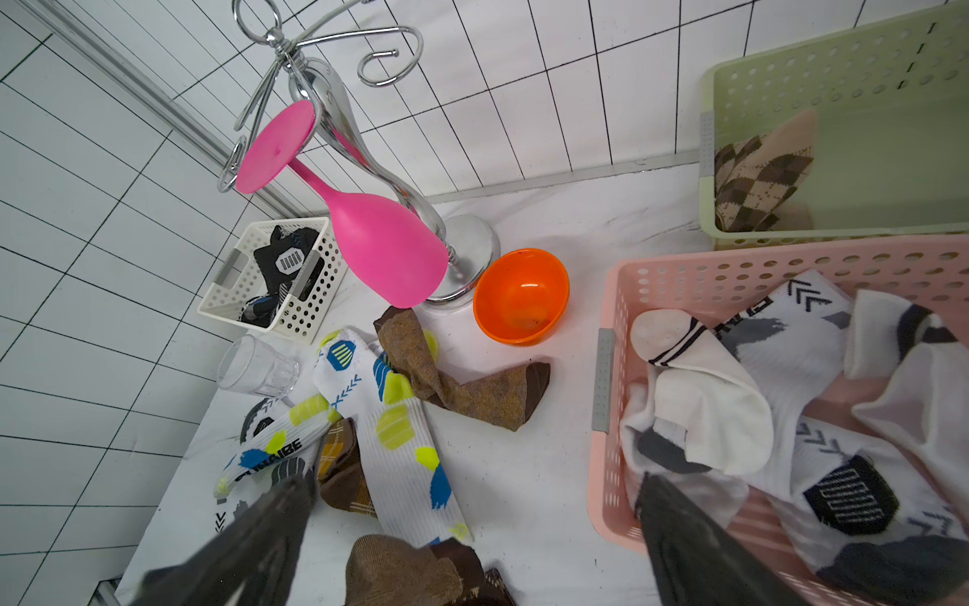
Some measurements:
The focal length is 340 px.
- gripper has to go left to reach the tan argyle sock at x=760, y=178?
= nope
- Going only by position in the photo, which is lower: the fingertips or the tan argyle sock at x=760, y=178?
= the fingertips
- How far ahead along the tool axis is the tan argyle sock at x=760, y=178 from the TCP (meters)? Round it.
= 0.24
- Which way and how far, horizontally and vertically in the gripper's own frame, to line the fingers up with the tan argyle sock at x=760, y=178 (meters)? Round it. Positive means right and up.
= (0.24, 0.05)
